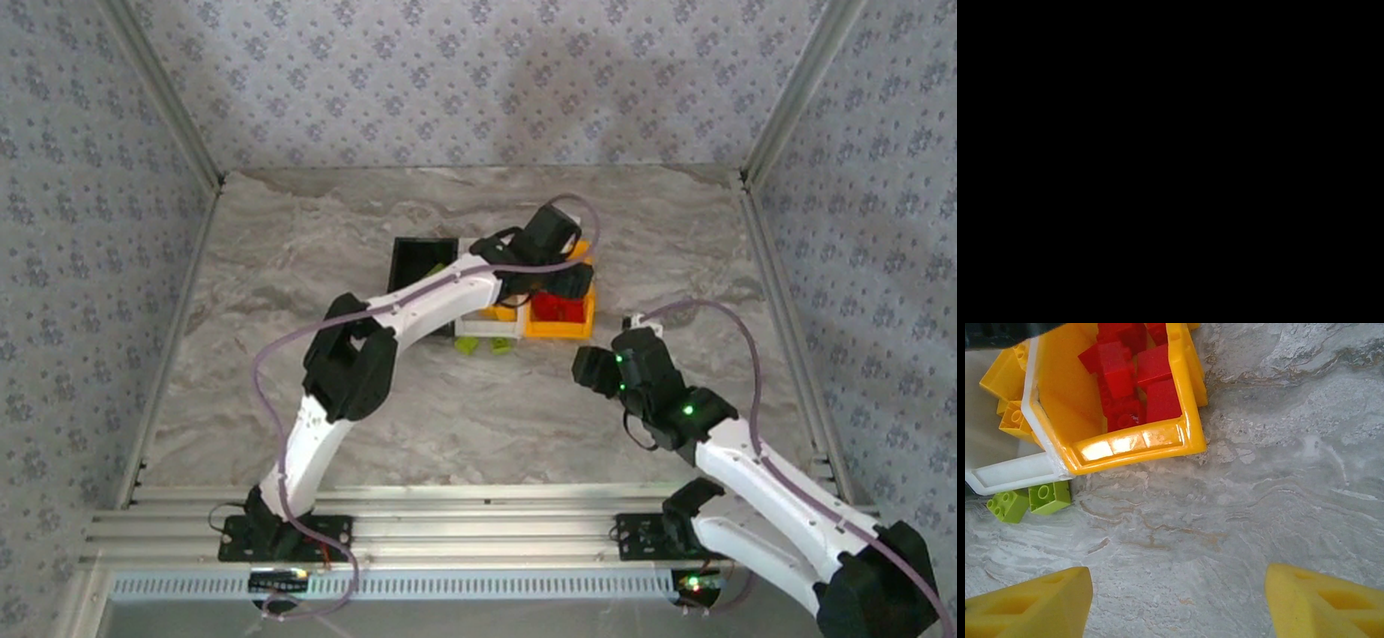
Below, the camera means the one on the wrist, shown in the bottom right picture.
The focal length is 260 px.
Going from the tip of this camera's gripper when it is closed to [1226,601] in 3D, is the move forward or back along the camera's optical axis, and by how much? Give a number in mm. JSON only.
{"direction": "forward", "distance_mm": 85}

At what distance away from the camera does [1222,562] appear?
0.612 ft

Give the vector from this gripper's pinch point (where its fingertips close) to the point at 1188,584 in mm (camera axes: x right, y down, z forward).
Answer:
(9, 42, 98)

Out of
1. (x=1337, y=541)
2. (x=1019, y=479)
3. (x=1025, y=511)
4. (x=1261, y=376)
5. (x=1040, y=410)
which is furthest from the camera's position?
(x=1025, y=511)

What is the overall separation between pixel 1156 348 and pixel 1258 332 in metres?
0.094

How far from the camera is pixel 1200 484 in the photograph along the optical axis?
0.209 m

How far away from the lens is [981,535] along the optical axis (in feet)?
0.943

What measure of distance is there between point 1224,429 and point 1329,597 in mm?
163

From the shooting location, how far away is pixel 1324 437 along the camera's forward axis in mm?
184

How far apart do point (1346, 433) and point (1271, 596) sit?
14.6cm

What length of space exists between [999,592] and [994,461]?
0.253 m

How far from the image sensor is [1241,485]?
197mm

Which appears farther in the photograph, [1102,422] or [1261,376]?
[1102,422]

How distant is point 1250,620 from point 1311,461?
0.387ft

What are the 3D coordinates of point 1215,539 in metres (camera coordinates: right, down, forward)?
(0.031, 0.044, 0.193)

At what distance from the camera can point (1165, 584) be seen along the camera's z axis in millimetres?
197

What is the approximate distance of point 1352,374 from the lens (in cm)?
18.9

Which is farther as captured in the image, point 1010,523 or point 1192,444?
point 1010,523

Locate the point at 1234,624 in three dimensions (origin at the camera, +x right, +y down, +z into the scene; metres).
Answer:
(0.040, 0.098, 0.173)

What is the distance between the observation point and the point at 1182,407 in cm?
17.1

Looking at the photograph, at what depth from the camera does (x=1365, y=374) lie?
0.609ft

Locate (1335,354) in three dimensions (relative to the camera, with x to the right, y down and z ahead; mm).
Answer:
(125, -98, 197)

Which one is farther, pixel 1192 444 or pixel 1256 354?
pixel 1256 354

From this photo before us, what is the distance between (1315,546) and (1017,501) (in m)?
0.271

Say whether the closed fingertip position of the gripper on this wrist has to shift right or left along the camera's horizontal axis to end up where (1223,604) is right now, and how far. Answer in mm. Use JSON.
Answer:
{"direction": "right", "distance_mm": 33}

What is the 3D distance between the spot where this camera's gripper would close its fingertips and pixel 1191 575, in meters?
0.106

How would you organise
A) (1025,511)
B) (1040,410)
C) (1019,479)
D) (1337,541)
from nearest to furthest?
(1337,541), (1040,410), (1019,479), (1025,511)
